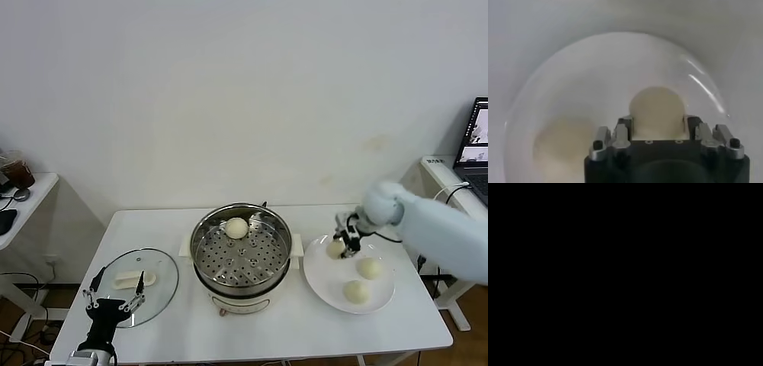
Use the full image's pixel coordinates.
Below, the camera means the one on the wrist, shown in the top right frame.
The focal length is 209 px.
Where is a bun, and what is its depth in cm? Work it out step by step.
Position in the image: (657, 105)
Opposite edges: (632, 117), (684, 111)
Apparent size = √((684 − 632)² + (117 − 111)²) = 52 px
True size ≈ 5.4 cm
Depth = focal length × true size ÷ apparent size = 209 × 5.4 ÷ 52 = 21.7 cm
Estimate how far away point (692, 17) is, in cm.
31.1
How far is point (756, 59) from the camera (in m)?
0.336
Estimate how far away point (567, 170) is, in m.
0.276
